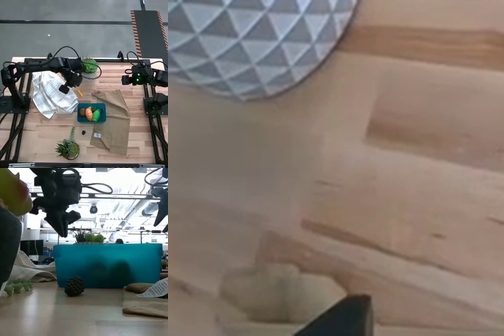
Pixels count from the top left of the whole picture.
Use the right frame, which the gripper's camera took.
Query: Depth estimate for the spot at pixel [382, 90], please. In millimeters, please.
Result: Estimated at 324 mm.
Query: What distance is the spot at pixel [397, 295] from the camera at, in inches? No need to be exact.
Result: Looks like 12 in.
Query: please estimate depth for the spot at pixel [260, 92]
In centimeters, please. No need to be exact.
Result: Close to 35 cm.
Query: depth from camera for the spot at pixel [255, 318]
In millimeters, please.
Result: Somewhere near 322 mm.
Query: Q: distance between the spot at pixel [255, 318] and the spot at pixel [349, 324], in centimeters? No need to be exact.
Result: ~24 cm
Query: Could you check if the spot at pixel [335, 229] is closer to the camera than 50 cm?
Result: Yep.
